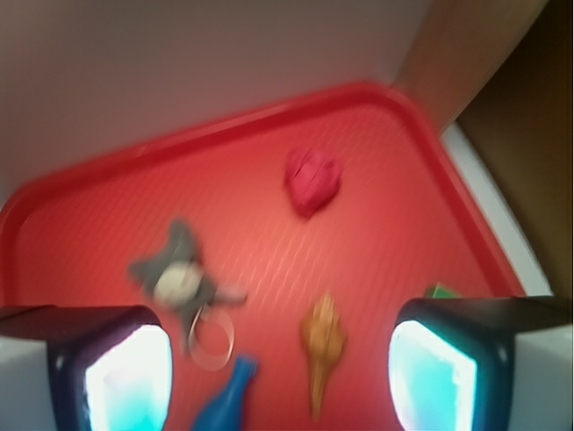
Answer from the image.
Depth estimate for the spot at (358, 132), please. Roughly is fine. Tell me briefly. About 32 cm from the camera.
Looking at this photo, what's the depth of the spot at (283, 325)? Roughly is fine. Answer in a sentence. I'd estimate 26 cm.
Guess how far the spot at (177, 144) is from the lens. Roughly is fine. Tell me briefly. Estimated at 30 cm.
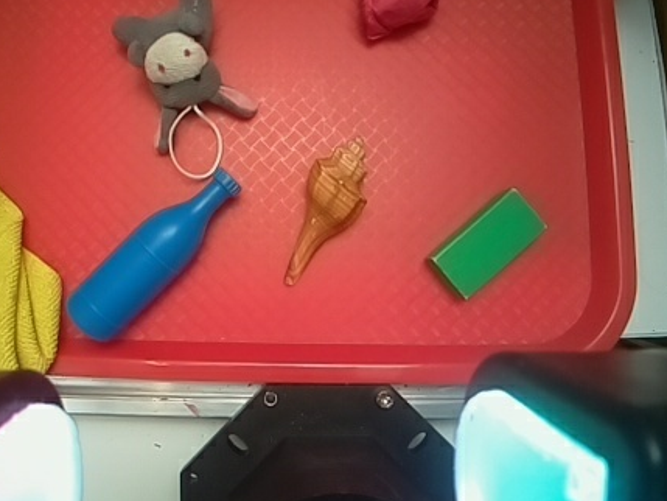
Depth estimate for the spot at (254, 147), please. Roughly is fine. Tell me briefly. About 32 cm from the camera.
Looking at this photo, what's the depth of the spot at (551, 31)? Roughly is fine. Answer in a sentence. I'd estimate 35 cm.
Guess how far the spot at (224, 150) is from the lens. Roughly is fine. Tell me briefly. Estimated at 32 cm.
